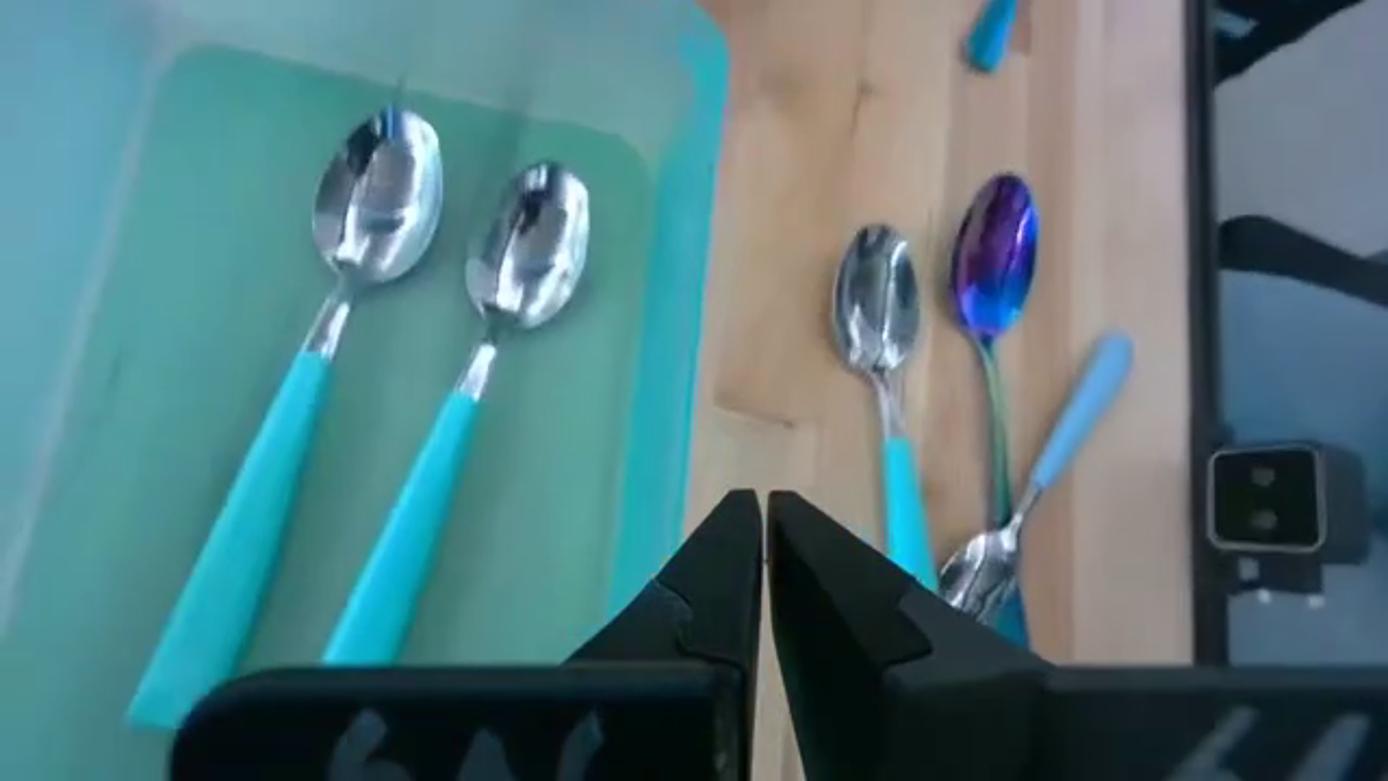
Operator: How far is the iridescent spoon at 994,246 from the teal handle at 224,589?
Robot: 29.1cm
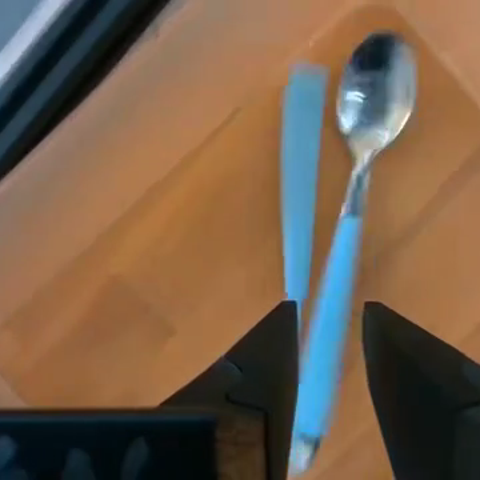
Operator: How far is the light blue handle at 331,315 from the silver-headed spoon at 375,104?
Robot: 8.3cm
